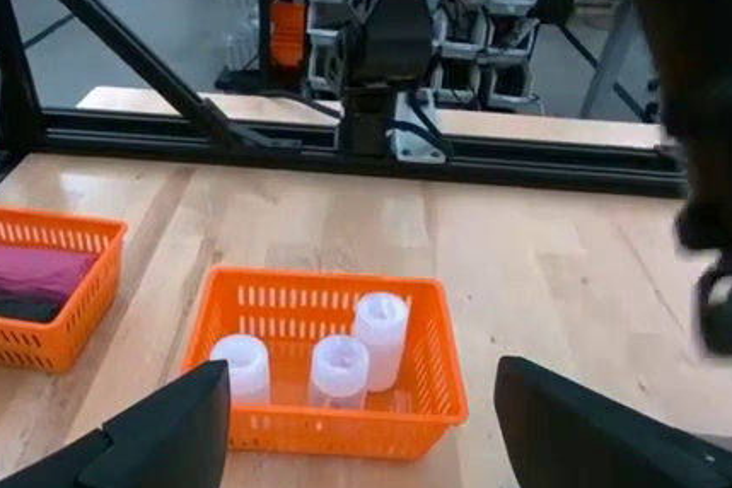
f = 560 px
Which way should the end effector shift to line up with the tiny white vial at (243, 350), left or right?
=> left
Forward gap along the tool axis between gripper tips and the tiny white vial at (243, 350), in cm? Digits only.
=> 17.2
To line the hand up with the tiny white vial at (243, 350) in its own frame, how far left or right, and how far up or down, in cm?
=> 4.5 left, 8.0 down
